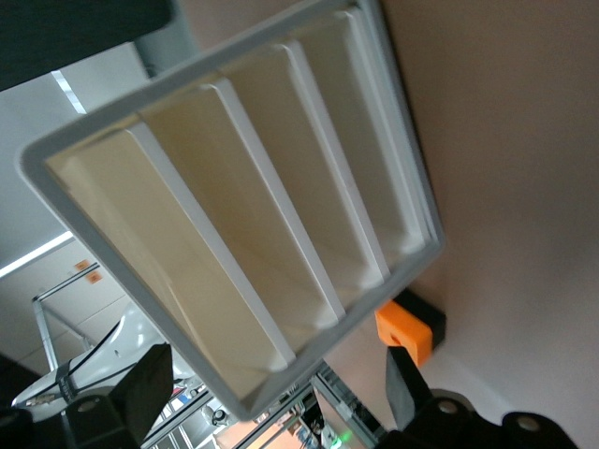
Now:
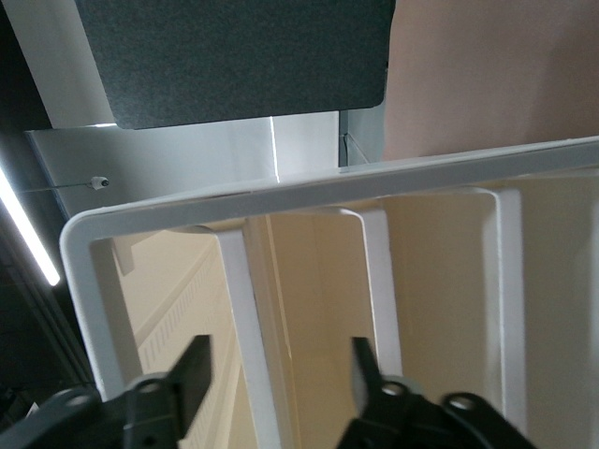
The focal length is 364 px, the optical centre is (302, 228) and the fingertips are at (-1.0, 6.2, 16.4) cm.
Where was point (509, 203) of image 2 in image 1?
[296, 51]
